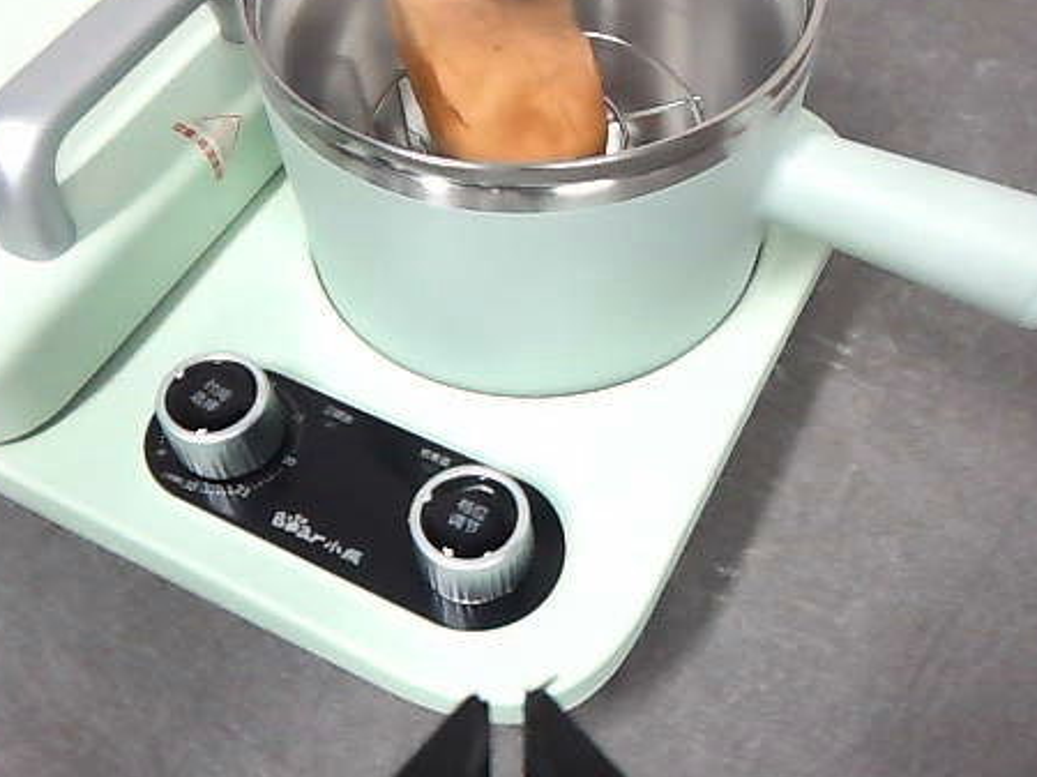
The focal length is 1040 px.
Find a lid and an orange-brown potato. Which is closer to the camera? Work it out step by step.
Lid: at (713, 19), depth ≈ 31.7 cm
Orange-brown potato: at (491, 54), depth ≈ 28.2 cm
Comparison: 28.2 < 31.7
Closer: orange-brown potato
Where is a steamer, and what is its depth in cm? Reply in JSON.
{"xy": [531, 277], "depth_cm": 27.3}
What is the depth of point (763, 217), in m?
0.30
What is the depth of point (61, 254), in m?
0.31
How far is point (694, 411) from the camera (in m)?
0.32
